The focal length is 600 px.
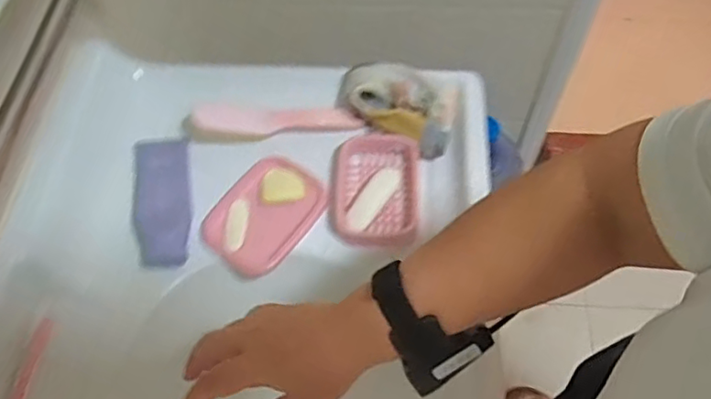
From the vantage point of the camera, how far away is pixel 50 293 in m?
0.56

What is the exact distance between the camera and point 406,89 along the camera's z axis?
2.197ft

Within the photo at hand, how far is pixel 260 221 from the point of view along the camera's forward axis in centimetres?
64.3

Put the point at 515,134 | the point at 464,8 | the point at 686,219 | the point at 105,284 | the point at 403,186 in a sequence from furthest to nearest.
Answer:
the point at 515,134 > the point at 464,8 > the point at 403,186 > the point at 105,284 > the point at 686,219

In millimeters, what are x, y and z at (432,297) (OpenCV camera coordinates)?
(50, 64, 392)

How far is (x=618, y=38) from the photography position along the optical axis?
1.93 metres

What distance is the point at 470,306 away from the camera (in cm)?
38.9

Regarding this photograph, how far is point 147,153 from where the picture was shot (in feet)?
2.20

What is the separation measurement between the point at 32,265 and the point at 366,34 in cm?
78.5

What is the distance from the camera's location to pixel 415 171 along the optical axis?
0.68 metres

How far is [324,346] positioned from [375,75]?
0.34m

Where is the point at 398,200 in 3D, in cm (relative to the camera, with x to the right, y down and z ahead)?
(4.7, 0.2, 66.3)

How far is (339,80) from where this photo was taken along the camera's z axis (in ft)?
2.42

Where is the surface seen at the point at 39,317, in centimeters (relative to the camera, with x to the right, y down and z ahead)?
(-28.9, 10.8, 55.0)

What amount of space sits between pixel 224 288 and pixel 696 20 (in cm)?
192.2

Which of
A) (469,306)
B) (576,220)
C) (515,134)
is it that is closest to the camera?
(576,220)

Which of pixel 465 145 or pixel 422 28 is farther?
pixel 422 28

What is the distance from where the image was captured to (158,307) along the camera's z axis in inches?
23.20

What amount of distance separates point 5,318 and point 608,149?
51.3cm

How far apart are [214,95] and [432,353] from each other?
1.440 ft

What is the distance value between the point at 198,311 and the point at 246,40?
0.69 meters

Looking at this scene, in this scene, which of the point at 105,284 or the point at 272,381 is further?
the point at 105,284

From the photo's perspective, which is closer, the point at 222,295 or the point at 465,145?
the point at 222,295
